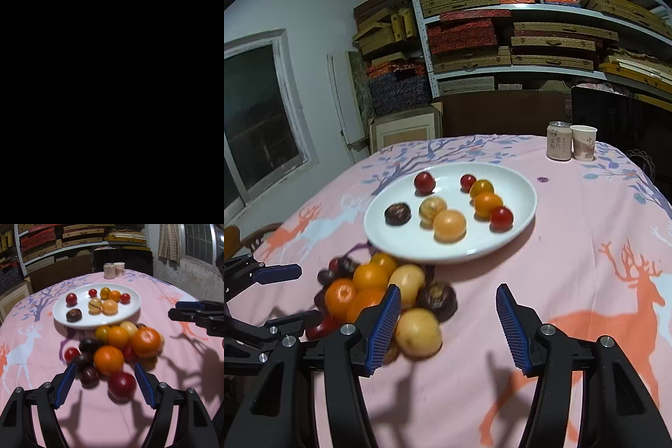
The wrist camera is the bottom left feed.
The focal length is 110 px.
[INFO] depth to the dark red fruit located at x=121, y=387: 11.7 centimetres.
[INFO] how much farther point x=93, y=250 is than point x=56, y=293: 66.4 centimetres.
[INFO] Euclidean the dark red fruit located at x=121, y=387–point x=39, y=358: 17.9 centimetres.
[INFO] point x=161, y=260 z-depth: 127.1 centimetres.
